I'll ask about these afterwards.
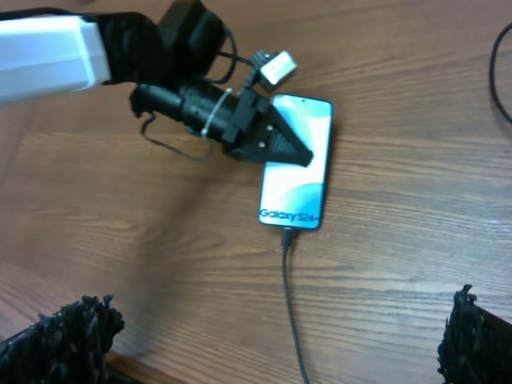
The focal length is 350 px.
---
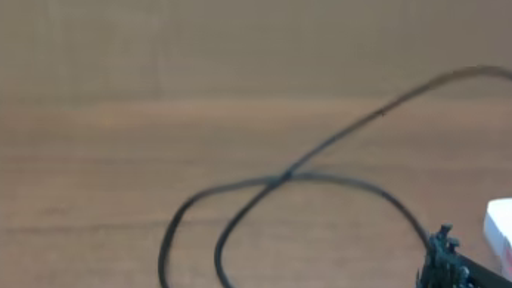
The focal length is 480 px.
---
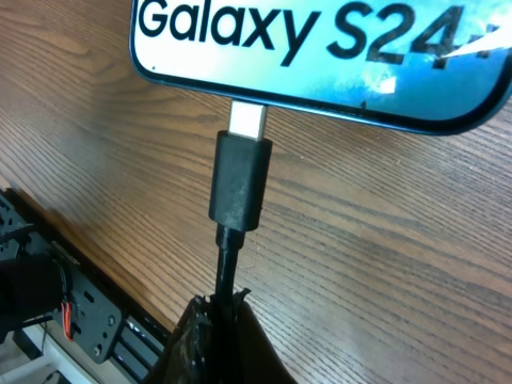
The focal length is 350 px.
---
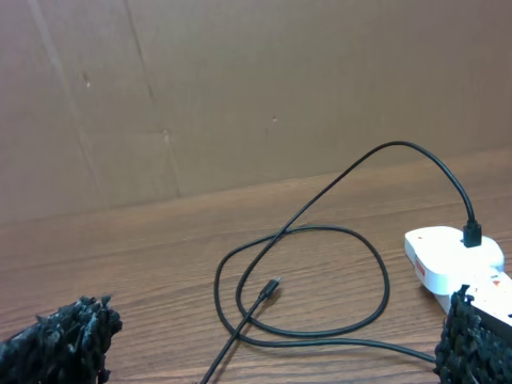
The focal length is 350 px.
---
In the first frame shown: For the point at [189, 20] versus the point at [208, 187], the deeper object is the point at [208, 187].
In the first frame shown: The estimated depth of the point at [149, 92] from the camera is 38.4cm.
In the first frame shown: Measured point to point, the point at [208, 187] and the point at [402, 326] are 32.4cm apart.
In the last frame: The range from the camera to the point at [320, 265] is 39.6cm.
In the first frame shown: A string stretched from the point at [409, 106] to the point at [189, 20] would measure 27.6cm.
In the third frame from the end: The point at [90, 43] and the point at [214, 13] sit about 17.7cm from each other.
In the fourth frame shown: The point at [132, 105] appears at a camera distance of 59.0cm.
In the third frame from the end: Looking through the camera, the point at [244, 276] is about 36.2cm away.
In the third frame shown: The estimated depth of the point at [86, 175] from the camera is 37.3cm.
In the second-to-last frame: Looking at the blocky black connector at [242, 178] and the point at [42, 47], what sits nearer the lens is the blocky black connector at [242, 178].
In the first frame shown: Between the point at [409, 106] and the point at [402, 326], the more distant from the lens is the point at [409, 106].
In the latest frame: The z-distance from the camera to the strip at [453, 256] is 28.7cm.
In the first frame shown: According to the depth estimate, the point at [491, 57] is 38.3cm from the camera.
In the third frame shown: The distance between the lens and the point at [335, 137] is 26.7cm.
